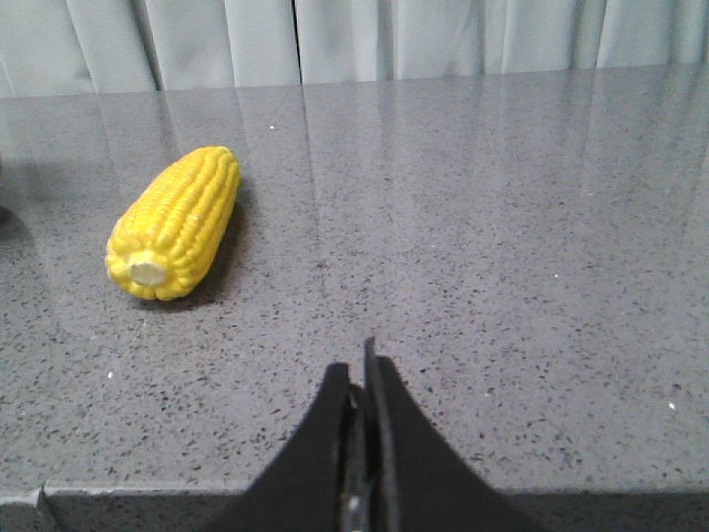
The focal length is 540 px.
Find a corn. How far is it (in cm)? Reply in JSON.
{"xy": [161, 248], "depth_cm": 26.3}
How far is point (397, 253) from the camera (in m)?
0.320
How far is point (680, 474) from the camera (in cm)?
18.0
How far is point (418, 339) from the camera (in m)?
0.248
